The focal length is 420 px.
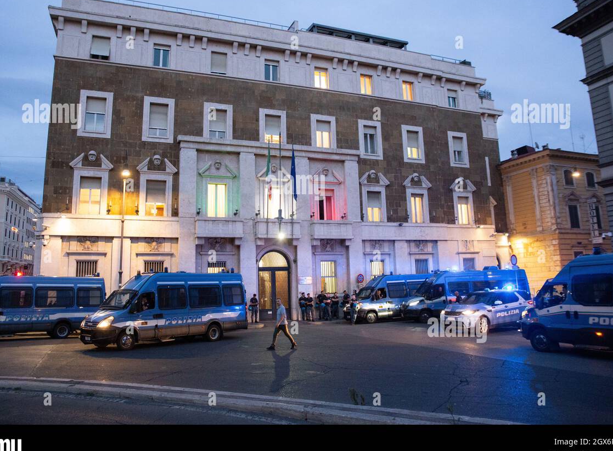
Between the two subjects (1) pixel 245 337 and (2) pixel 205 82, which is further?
(2) pixel 205 82

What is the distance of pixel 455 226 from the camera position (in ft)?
101

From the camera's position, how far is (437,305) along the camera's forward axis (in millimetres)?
21715

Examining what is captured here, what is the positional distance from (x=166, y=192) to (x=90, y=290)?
7307mm

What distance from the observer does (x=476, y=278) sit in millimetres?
22357

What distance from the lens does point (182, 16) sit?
25965 millimetres

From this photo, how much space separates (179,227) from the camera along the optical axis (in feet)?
78.1

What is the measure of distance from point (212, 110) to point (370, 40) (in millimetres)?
15684

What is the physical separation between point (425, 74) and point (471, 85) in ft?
15.5

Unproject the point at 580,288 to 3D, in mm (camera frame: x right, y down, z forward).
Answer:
(7643, 1744, 12004)

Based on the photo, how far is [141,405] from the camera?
7.42 meters

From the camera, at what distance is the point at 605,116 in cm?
2180

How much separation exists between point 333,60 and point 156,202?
15.7 m

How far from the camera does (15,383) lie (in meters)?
8.75

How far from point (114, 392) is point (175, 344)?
793 centimetres

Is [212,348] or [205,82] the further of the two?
[205,82]

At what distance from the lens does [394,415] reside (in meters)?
6.26

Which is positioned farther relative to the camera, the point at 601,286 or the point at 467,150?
the point at 467,150

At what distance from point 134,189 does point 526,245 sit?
30.5 metres

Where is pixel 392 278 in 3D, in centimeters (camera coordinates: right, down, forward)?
(502, 310, 2475)
